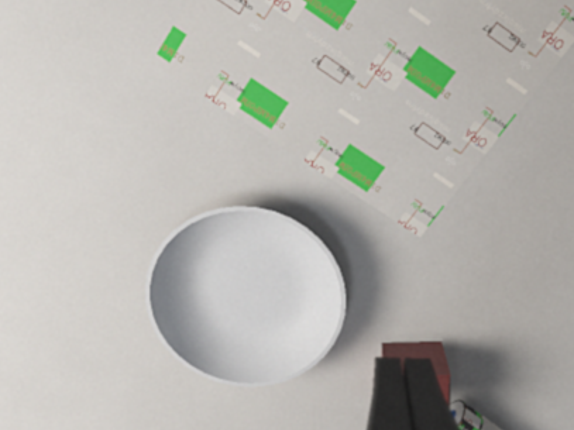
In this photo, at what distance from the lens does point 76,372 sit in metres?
0.48

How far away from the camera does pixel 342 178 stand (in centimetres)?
41.2

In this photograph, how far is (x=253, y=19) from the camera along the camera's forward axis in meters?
0.38

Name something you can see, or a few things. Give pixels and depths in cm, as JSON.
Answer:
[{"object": "bowl", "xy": [244, 296], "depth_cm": 44.6}]

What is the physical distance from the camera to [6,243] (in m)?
0.45

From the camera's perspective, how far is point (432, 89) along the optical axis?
386 millimetres

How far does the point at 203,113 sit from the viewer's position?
15.95 inches

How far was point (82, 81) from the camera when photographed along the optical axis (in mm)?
405

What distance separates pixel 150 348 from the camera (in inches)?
18.61
